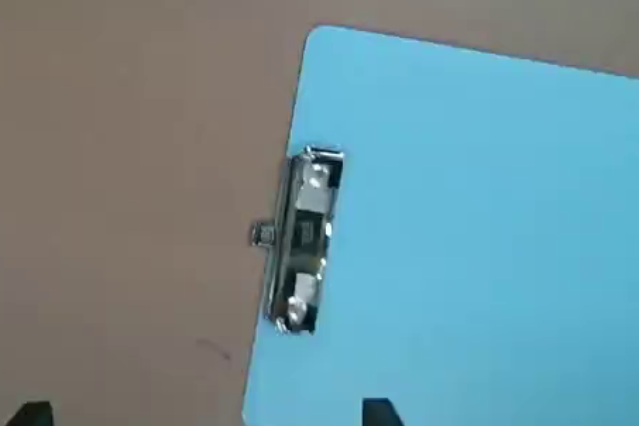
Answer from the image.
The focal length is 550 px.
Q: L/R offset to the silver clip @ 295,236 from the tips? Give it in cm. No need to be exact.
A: right 4
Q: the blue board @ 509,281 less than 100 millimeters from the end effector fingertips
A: no
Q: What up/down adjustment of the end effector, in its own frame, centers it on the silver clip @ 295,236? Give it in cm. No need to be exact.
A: up 3
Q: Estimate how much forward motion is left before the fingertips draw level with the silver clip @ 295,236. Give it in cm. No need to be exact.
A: 13
